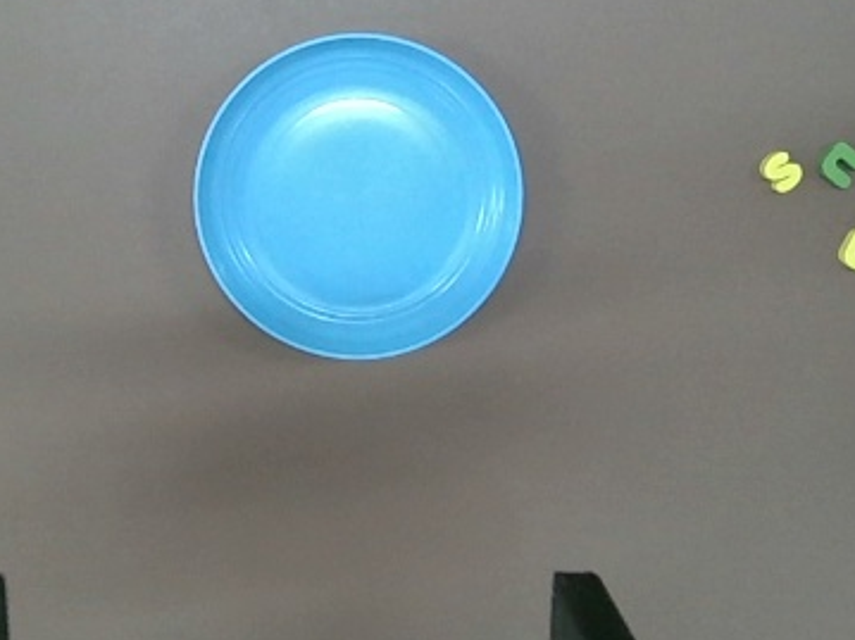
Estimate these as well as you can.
> TCP to the blue plate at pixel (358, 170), side/vertical/depth components? (Unit: centimetres) Say it as you would aloud.
right two centimetres / up seven centimetres / forward forty-one centimetres
